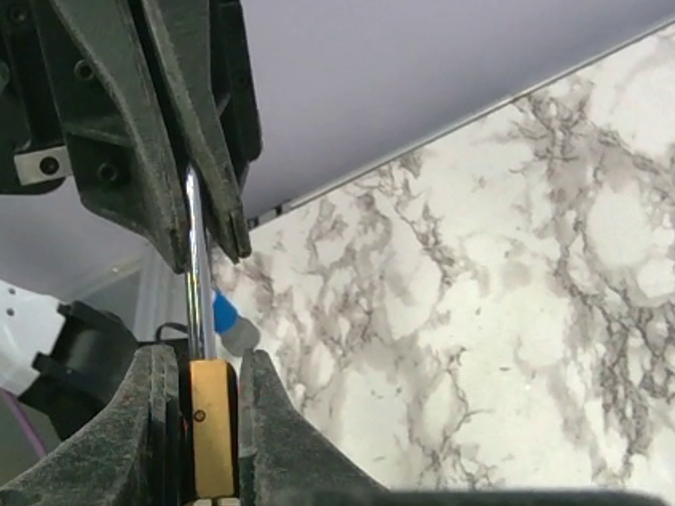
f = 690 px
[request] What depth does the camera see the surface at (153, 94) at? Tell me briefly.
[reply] Relative to the camera, the surface at (153, 94) sits at a depth of 160 millimetres.
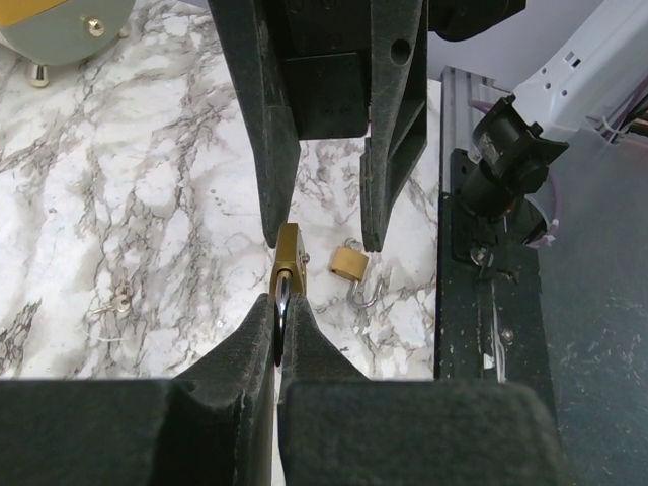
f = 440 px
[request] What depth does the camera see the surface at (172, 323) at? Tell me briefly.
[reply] Relative to the camera, the surface at (172, 323) sits at a depth of 401 millimetres.
